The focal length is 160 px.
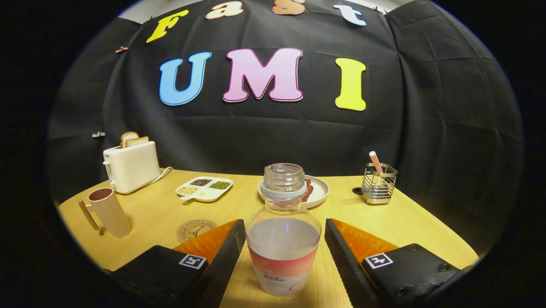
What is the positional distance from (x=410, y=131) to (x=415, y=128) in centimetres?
3.9

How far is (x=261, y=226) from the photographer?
0.380ft

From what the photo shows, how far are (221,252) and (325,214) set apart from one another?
298mm

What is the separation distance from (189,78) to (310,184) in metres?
0.751

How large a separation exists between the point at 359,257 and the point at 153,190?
579mm

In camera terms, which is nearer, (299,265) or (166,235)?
(299,265)

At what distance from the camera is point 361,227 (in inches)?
10.59

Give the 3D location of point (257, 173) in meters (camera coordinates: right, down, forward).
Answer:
(-0.070, 0.097, 0.727)

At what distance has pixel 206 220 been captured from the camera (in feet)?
0.979

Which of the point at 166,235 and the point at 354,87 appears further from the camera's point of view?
the point at 354,87

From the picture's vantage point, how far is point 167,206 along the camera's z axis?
1.112ft

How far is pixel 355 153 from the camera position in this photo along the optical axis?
2.287 ft

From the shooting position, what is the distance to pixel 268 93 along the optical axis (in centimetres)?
65.6

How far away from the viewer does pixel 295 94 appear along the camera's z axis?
2.142 feet

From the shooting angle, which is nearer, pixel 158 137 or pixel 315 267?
pixel 315 267

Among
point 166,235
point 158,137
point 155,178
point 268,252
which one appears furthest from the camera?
point 158,137

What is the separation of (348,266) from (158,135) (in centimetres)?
92.5

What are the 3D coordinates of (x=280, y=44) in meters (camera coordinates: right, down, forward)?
(0.020, -0.585, 0.608)

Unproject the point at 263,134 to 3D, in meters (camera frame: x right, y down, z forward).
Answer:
(-0.039, -0.092, 0.691)

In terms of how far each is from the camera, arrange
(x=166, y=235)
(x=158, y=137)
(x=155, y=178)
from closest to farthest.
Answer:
(x=166, y=235) → (x=155, y=178) → (x=158, y=137)

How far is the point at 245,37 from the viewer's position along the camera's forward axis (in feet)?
1.974

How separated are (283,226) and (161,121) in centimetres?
86.1

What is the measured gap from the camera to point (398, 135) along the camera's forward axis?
67.5 centimetres
